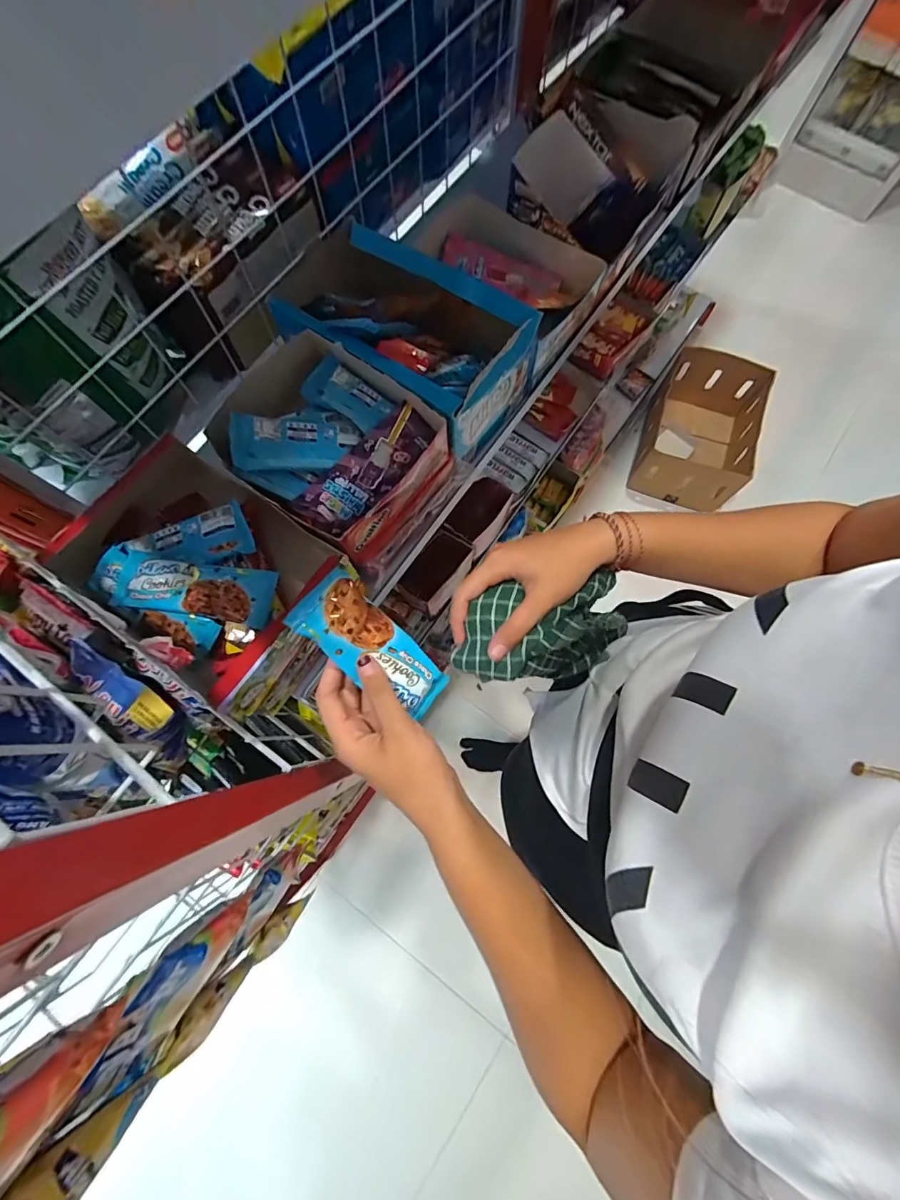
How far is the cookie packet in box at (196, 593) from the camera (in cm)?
38.3
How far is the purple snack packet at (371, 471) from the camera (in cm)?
41.5
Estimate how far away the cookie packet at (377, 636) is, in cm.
31.8
